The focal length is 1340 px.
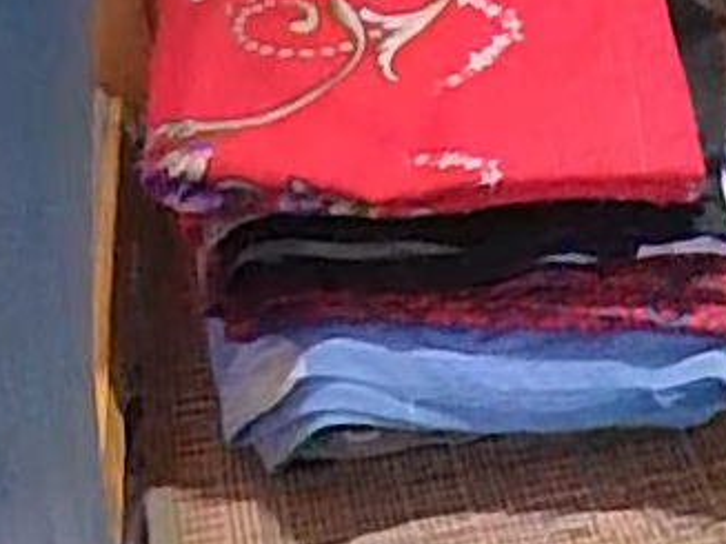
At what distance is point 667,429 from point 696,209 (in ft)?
0.353

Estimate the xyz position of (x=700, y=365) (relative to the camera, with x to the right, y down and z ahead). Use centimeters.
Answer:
(15.2, 4.2, 59.9)

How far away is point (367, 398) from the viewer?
59.6cm

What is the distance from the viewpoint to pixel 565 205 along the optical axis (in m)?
0.587

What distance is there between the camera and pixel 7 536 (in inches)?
13.65

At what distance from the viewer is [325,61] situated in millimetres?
643

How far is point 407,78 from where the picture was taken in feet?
2.072

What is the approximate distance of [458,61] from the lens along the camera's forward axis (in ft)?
2.075

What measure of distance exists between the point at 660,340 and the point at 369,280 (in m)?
0.134

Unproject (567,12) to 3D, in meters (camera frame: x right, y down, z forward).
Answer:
(0.101, -0.128, 0.647)

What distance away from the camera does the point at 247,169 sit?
592mm

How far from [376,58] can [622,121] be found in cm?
12.1

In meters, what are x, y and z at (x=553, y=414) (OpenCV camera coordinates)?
(0.088, 0.064, 0.611)

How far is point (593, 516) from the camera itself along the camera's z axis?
0.616m

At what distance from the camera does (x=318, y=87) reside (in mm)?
635
